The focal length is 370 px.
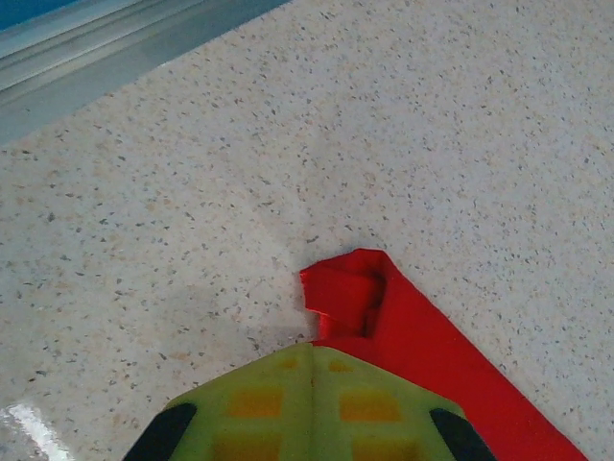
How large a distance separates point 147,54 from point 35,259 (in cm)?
12.8

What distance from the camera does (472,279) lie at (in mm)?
242

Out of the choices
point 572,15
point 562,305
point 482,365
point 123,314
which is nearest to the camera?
point 123,314

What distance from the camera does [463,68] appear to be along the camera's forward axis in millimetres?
275

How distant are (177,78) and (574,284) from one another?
0.30 m

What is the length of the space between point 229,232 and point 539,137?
0.808ft

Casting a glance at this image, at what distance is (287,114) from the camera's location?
0.23 meters

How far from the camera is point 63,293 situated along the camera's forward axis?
17.4cm

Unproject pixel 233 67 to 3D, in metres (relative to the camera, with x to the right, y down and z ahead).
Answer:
(-0.044, -0.096, 0.221)

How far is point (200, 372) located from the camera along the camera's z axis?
185 millimetres

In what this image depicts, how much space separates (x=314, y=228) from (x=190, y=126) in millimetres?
90

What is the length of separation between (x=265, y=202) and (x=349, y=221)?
2.04 inches

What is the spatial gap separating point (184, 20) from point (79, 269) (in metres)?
0.16

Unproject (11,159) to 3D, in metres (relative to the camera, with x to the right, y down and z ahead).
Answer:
(-0.142, -0.034, 0.178)

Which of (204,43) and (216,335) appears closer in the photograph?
(216,335)

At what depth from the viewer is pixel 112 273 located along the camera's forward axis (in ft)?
0.59

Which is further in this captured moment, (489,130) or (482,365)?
(489,130)

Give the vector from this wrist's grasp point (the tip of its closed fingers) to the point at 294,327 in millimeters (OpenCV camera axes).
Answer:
(-8, 18, 109)

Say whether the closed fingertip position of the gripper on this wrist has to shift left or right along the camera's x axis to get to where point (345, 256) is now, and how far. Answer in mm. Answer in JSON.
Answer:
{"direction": "right", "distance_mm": 21}

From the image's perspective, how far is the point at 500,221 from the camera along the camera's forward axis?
10.14 inches

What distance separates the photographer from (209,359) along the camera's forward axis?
18.7cm

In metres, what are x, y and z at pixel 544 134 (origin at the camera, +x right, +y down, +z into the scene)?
(0.184, -0.074, 0.286)

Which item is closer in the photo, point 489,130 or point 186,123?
point 186,123

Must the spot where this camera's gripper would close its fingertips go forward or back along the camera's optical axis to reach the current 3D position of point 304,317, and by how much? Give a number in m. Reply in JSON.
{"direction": "forward", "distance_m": 0.112}

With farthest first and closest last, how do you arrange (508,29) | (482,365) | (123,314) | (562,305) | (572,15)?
1. (572,15)
2. (508,29)
3. (562,305)
4. (482,365)
5. (123,314)

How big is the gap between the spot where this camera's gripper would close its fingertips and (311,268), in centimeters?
11.8

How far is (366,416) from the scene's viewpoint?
0.07 meters
